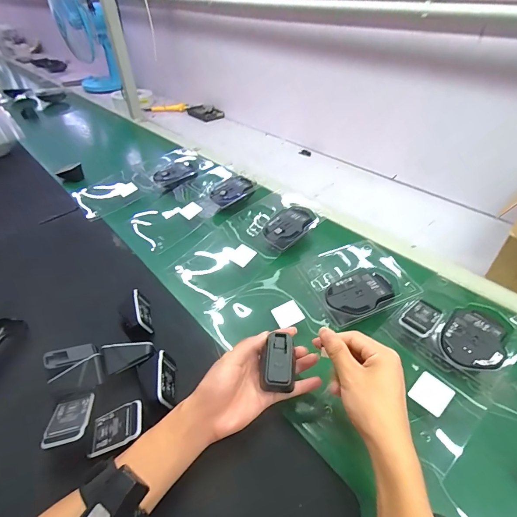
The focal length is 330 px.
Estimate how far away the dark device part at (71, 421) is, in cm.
39.0
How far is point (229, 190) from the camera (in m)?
0.792
